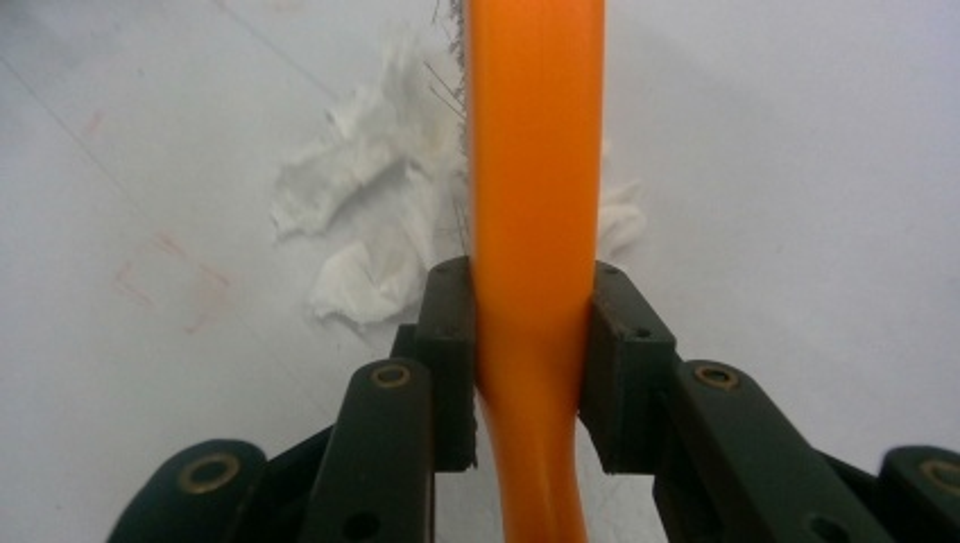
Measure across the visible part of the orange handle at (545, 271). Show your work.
True size ≈ 2.1 cm
Edge pixels: (474, 271), (592, 271)
Size in the image = 592 - 474 = 118 px
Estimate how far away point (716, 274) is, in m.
0.17
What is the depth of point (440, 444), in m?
0.08
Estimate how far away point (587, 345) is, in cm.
9.1
